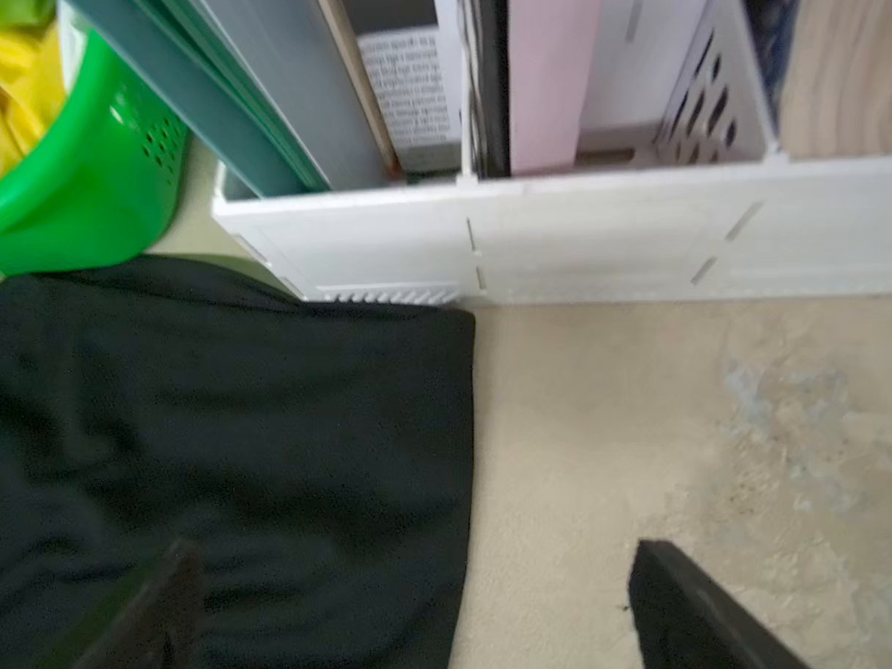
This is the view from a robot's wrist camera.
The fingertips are 112 mm off the floor.
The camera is 217 mm above the floor.
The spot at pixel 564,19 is 131 mm above the floor.
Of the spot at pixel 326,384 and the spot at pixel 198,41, the spot at pixel 198,41 is higher.
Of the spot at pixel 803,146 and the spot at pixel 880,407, the spot at pixel 880,407 is lower.
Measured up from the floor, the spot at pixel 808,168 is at 90 mm.
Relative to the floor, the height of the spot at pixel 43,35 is 85 mm.
